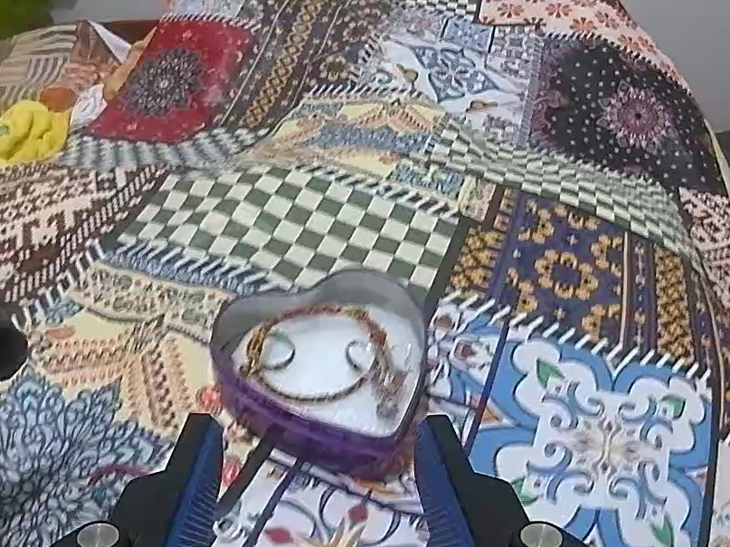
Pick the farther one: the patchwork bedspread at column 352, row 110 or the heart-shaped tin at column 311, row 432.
The patchwork bedspread
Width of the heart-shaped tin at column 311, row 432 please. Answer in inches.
Approximately 3.8 in
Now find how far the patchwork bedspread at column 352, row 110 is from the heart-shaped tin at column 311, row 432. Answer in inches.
Approximately 17.0 in
